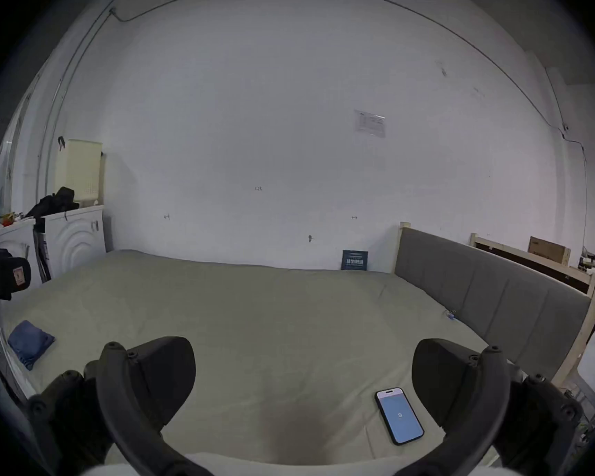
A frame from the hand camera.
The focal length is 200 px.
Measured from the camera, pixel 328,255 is 1239 millimeters away.
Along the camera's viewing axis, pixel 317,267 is 1250 millimeters out.
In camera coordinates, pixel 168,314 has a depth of 556 millimeters.
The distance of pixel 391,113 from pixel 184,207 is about 1521 millimeters.
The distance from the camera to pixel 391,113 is 1077 millimeters.
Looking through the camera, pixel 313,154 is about 1120 millimeters away.
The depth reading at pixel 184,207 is 1138 millimeters.
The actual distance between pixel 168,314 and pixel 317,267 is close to 907 millimeters.
